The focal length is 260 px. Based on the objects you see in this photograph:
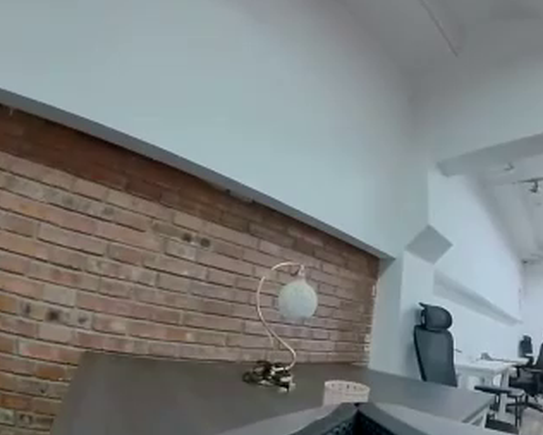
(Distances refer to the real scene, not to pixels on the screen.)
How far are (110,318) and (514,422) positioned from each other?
138.14 inches

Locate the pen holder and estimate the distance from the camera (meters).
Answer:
(346, 391), 0.379 meters

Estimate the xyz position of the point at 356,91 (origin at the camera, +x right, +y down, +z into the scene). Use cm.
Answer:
(50.0, -82.8, 158.0)

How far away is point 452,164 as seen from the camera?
5.047 ft

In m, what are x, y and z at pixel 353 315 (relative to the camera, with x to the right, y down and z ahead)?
(0.449, 0.556, 1.349)

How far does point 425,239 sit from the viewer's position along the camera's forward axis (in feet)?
4.63

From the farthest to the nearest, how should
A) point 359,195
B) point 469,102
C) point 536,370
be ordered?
1. point 536,370
2. point 469,102
3. point 359,195

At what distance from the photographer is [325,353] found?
1.19 m

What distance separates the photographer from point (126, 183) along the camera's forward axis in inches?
37.32

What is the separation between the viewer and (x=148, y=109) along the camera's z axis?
903 mm

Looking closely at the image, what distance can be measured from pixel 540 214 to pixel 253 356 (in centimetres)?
504.9

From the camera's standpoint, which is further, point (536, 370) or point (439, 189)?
point (536, 370)

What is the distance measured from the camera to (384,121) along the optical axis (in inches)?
66.59

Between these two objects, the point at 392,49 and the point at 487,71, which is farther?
the point at 392,49

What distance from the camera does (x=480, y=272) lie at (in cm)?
235.3

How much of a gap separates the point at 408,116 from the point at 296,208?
1507 mm

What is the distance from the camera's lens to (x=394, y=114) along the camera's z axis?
70.63 inches

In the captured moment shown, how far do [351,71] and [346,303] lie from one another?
1.48m
